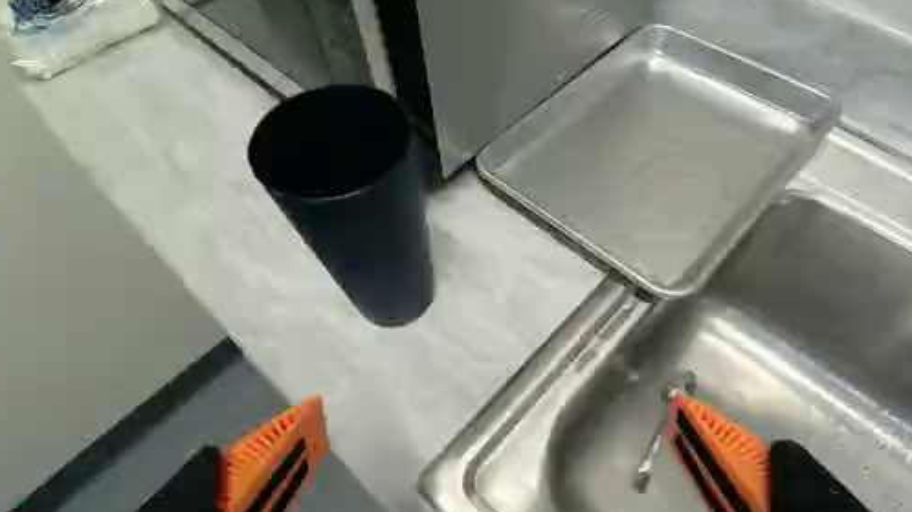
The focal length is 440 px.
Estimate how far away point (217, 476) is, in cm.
12.6
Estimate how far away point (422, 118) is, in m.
0.339
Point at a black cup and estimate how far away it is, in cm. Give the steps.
Location: (382, 248)
Opposite edges: (307, 242), (417, 157)
Size in pixels = sqrt((417 - 307)^2 + (242 - 157)^2) = 139 px
Actual size ≈ 8.1 cm
Distance = focal length * actual size / size in pixels = 440 * 8.1 / 139 = 25.6 cm
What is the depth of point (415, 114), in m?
0.331
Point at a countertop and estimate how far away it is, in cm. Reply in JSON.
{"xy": [131, 149], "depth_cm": 46.8}
